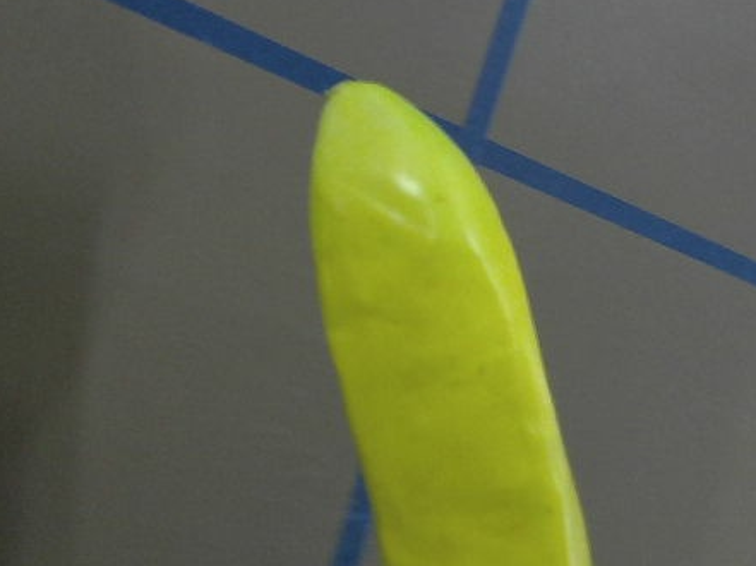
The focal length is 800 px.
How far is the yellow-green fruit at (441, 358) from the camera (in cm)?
14.9
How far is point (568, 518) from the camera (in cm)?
14.4
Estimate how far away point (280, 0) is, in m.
0.265
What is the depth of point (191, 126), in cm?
25.5
